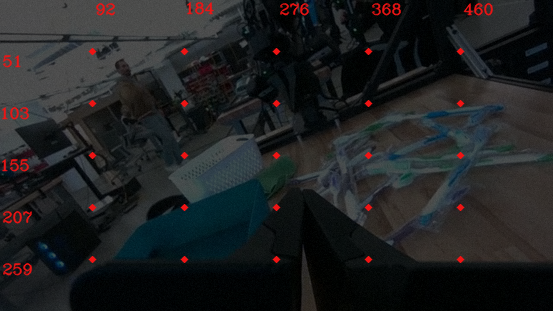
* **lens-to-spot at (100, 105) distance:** 480 centimeters
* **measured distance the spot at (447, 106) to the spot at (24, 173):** 439 centimeters
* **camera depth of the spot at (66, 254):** 309 centimeters
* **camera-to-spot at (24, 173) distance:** 332 centimeters
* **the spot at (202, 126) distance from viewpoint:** 518 centimeters
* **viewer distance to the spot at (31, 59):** 437 centimeters
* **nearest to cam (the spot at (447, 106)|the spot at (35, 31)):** the spot at (447, 106)
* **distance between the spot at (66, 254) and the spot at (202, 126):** 284 centimeters
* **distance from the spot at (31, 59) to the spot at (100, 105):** 114 centimeters
